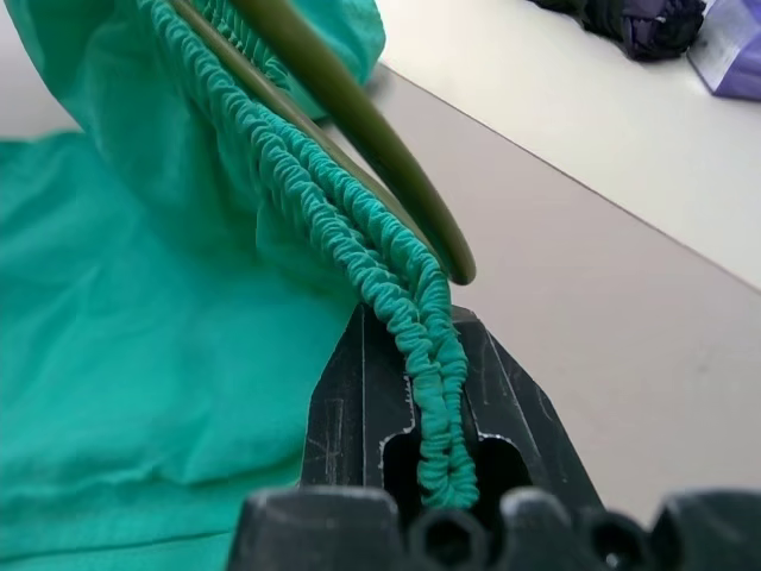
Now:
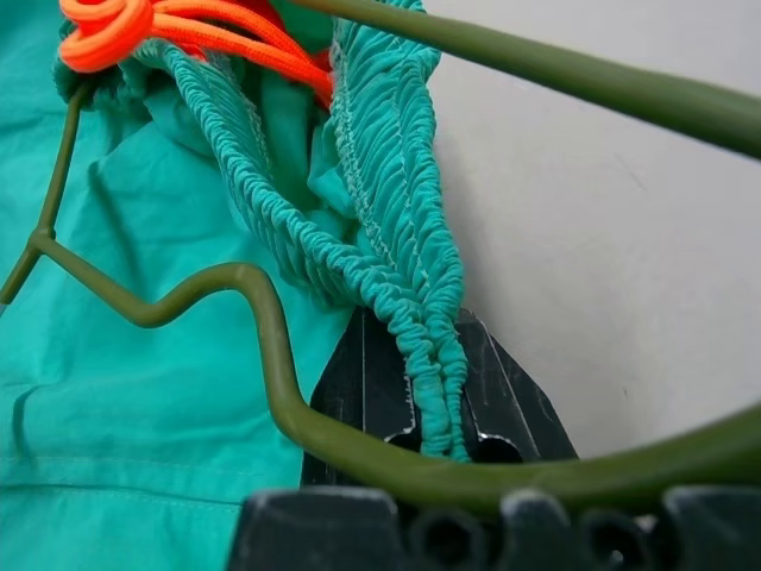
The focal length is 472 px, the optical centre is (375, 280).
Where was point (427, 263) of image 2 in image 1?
moved
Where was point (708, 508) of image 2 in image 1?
on the gripper
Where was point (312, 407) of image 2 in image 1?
on the gripper
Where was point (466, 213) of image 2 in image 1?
hidden
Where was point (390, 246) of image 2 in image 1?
moved
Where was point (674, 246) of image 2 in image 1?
[601, 440]
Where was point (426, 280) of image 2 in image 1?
moved
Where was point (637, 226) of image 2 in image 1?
[570, 420]
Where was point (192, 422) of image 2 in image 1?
out of view
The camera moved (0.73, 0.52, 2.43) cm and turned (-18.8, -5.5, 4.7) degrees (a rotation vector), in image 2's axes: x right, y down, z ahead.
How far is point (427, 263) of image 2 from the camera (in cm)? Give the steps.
Same point in image 1: it moved, so can't triangulate
Depth by eye ≈ 7.4 cm
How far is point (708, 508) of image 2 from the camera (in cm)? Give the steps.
Same point in image 1: it moves with the camera, so can't triangulate
Depth by eye ≈ 4.7 cm
